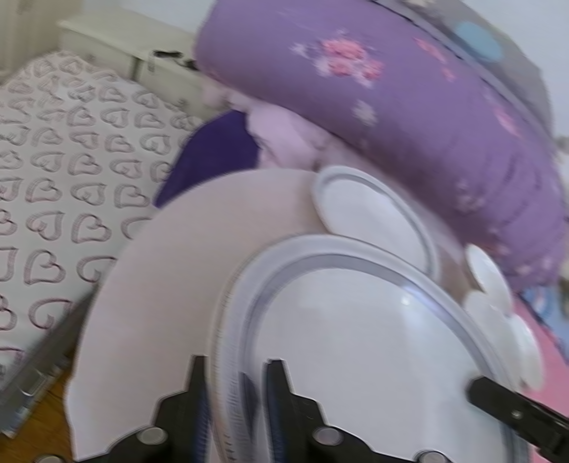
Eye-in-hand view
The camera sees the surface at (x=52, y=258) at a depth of 64.7 cm.
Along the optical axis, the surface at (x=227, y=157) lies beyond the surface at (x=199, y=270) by 47.4 cm.
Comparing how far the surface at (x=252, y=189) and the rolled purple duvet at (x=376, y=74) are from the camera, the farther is the rolled purple duvet at (x=376, y=74).
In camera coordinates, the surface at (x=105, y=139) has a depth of 92.9 cm.
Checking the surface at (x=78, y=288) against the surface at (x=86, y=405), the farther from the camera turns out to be the surface at (x=78, y=288).
